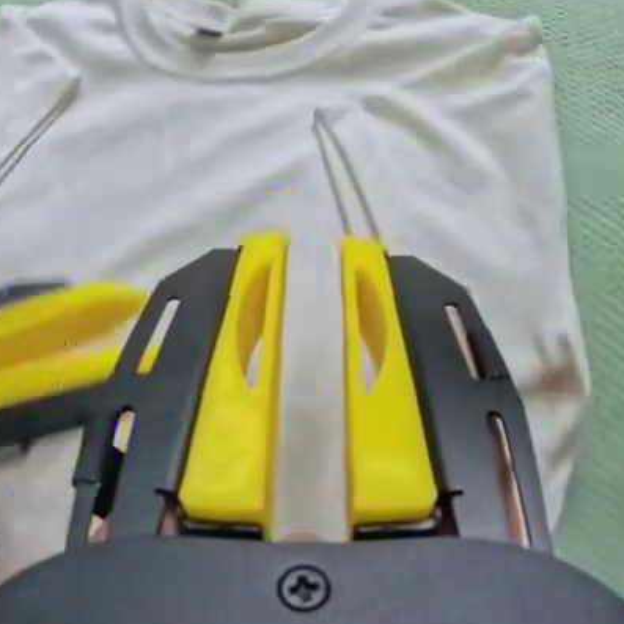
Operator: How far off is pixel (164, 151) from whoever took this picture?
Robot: 24.2cm
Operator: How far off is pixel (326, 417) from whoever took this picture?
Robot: 20.4cm
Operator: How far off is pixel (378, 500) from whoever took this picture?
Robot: 6.4cm
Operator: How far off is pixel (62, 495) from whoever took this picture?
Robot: 21.1cm
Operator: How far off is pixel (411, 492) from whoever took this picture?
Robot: 6.5cm
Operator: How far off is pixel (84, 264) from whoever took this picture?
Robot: 23.3cm
